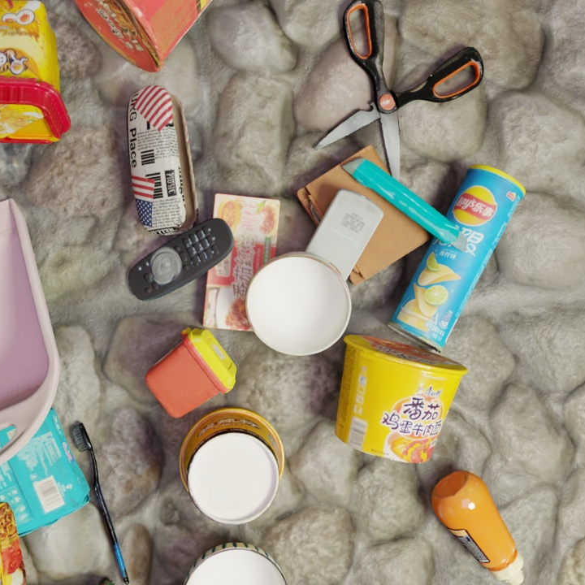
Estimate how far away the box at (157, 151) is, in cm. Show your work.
Edges: (151, 85), (169, 235)
Actual size parallel to the image plane ~ 16.6 cm
Size in pixels = sqrt((169 - 151)**2 + (235 - 85)**2) = 151 px
Focal length ~ 750 px
Distance from the camera = focal length * actual size / size in pixels = 750 * 16.6 / 151 = 82.5 cm
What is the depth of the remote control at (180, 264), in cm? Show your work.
Edges: (130, 290), (231, 231)
Actual size parallel to the image plane ~ 13.1 cm
Size in pixels = sqrt((231 - 130)**2 + (290 - 231)**2) = 117 px
Distance from the camera = focal length * actual size / size in pixels = 750 * 13.1 / 117 = 84.0 cm
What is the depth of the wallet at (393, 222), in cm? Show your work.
Edges: (332, 167), (393, 263)
Actual size parallel to the image plane ~ 13.1 cm
Size in pixels = sqrt((393 - 332)**2 + (263 - 167)**2) = 114 px
Distance from the camera = focal length * actual size / size in pixels = 750 * 13.1 / 114 = 86.2 cm
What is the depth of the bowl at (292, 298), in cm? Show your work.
Edges: (245, 304), (351, 304)
Actual size parallel to the image plane ~ 11.6 cm
Size in pixels = 351 - 245 = 106 px
Distance from the camera = focal length * actual size / size in pixels = 750 * 11.6 / 106 = 82.1 cm
